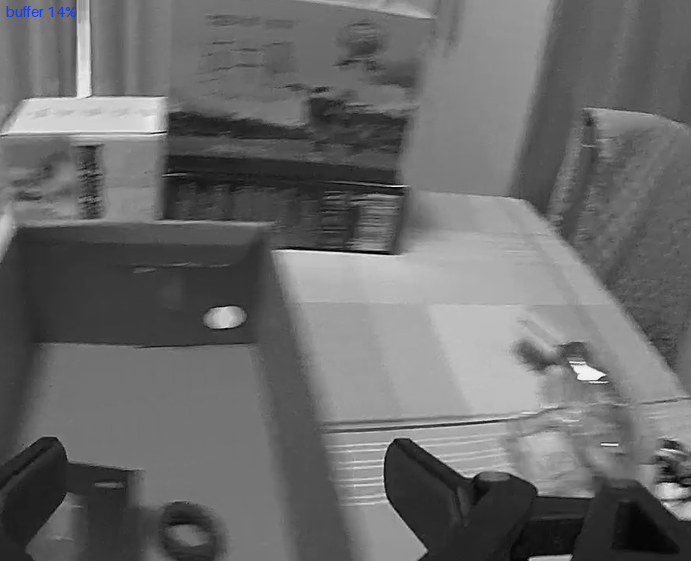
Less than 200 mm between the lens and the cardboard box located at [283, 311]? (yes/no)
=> no
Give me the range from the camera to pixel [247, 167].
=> approximately 632 mm
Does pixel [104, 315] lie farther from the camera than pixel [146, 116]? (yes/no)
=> no
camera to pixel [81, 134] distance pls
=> approximately 572 mm
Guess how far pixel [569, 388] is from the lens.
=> approximately 528 mm
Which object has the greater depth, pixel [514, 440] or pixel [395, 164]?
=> pixel [395, 164]
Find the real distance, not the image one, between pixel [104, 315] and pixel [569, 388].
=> approximately 439 mm
